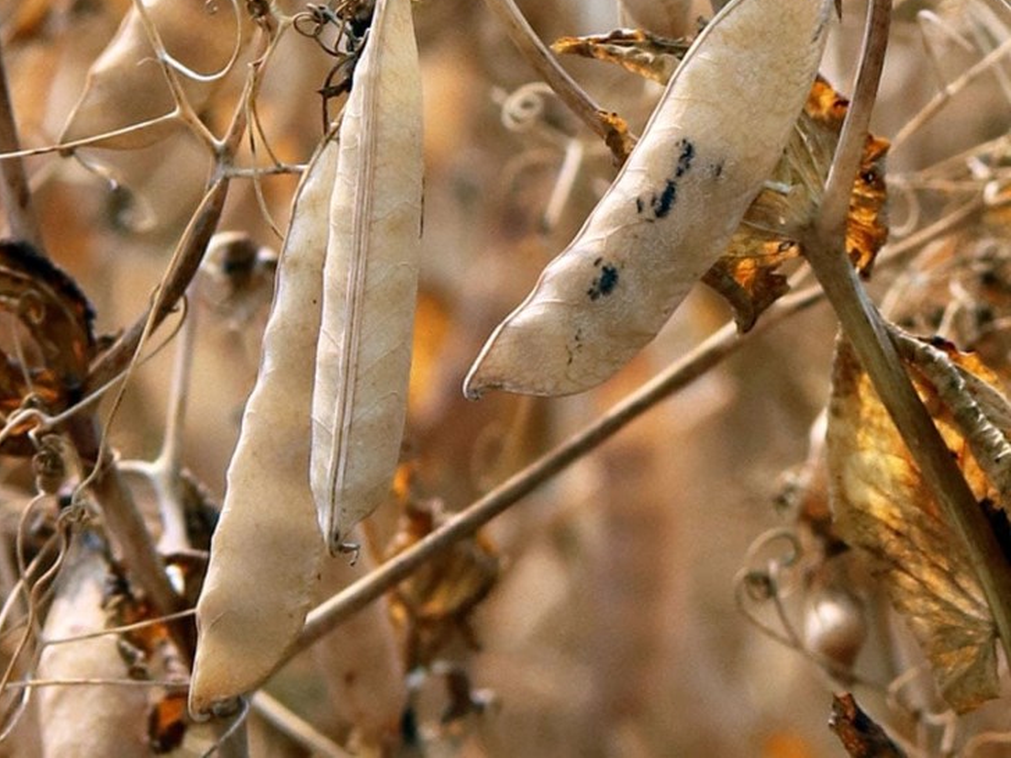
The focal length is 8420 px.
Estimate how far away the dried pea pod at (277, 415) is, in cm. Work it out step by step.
Endpoints: (335, 141), (205, 714)
Physical size ≈ 6.4 cm
Apparent size = √((335 - 205)² + (714 - 141)²) = 588 px
Distance from the camera = focal length · physical size / apparent size = 8420 · 6.4 / 588 = 91.6 cm
